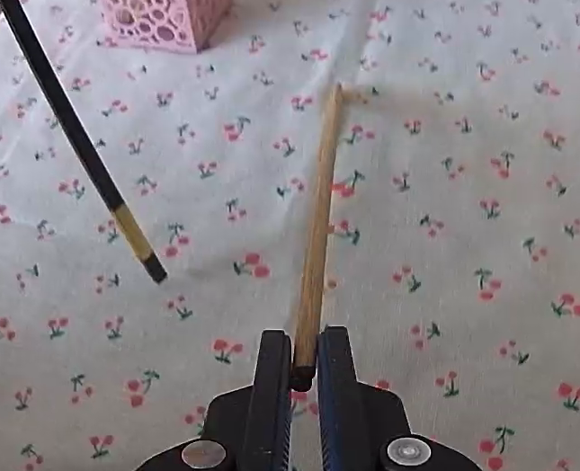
Q: Judging by depth only, is point (542, 29) nearer to the viewer than point (245, 452)?
A: no
Q: Please report the distance between the lens and point (24, 269).
A: 265 mm
Q: What's the spatial distance between point (24, 269) and point (70, 82)?
A: 144 mm
Q: the camera and point (414, 154) less than 170 mm apart?
A: no
